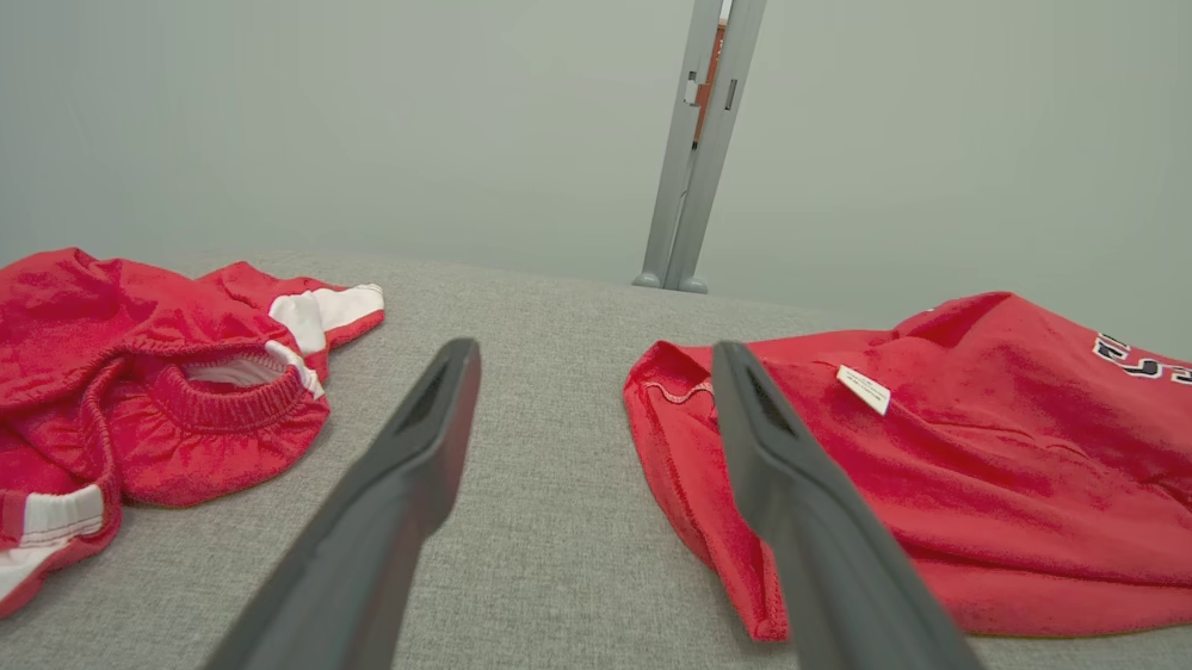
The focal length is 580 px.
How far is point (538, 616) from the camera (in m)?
0.207
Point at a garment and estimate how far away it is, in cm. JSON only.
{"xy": [107, 380], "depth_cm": 23.7}
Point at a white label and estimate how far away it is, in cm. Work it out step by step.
Position in the image: (871, 392)
Edges: (839, 366), (888, 406)
Size in the image = √((888 − 839)² + (406 − 366)²) = 63 px
Real size ≈ 2.9 cm
Depth = focal length × real size / size in the image = 580 × 2.9 / 63 = 26.7 cm
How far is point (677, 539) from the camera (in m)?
0.242
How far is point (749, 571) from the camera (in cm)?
21.4
